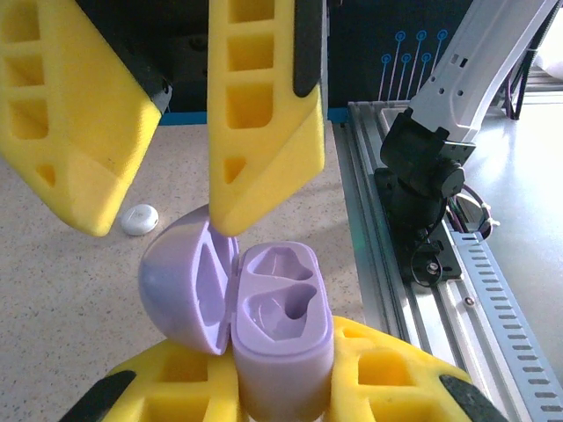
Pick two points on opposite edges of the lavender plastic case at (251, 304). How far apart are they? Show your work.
Real span ≈ 4.3 cm
Endpoints: (169, 227), (329, 377)
Span in the image = √((329 - 169)² + (377 - 227)²) = 219 px
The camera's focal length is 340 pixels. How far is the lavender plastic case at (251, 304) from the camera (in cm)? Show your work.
Depth = focal length · real span / span in the image = 340 · 4.3 / 219 = 6.7 cm
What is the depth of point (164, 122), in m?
0.686
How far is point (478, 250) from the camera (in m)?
0.425
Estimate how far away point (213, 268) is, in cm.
6.9
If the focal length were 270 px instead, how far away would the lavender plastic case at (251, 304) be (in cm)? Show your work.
Depth = focal length · real span / span in the image = 270 · 4.3 / 219 = 5.3 cm
